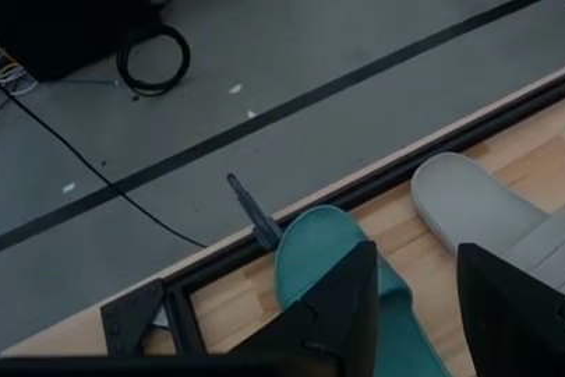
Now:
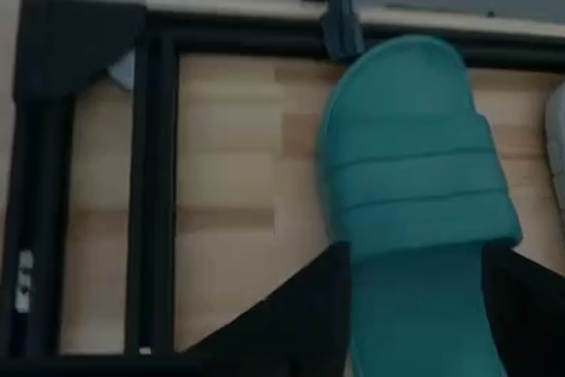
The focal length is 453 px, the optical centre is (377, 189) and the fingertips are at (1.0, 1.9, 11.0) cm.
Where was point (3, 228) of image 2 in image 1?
out of view
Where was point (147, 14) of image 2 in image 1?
[163, 281]
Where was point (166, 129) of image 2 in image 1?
[193, 337]
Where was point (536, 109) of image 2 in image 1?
[409, 206]
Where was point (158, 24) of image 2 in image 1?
[170, 284]
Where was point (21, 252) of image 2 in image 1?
out of view
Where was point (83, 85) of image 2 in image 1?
[142, 338]
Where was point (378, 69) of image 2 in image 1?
[291, 241]
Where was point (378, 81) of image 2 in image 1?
[293, 248]
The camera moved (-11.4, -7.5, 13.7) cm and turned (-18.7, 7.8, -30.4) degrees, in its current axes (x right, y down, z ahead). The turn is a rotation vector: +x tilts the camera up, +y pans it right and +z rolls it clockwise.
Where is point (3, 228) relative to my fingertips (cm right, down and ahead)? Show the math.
Same point in image 1: out of view, so can't triangulate
Depth ≈ 22.1 cm
Right of the camera ≈ -18.5 cm
Down from the camera ≈ 1.9 cm
Offset = (right, down, depth) − fingertips = (-18.5, 1.9, 22.1) − (1.0, 1.9, 11.0) = (-19.5, 0.0, 11.1) cm
Between the fingers? no
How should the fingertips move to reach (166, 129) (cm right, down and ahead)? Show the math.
Same point in image 1: (193, 337)
Lens distortion: small
With the camera's turn undone = (193, 337) rotated by (18.7, -7.8, 30.4) degrees = (108, 61)
Shift in y = 61 − 129 = -68 px
Pixels from centre = 61 − 189 = -128 px
Depth = (focal length × move down − pixels from centre × move ahead) ÷ shift = (453 × (-7.5) − (-128) × 13.7) ÷ (-68) = (-3397.5 − (-1753.6)) ÷ (-68) = -1643.9 ÷ (-68) = 24.2 cm
Right of the camera = (x − centre x) × depth ÷ focal length = (166 − 377) × 24.2 ÷ 453 = -11.3 cm
Down from the camera = (y − centre y) × depth ÷ focal length = (129 − 189) × 24.2 ÷ 453 = -3.2 cm
Offset = (right, down, depth) − fingertips = (-11.3, -3.2, 24.2) − (1.0, 1.9, 11.0) = (-12.3, -5.1, 13.2) cm
Between the fingers? no
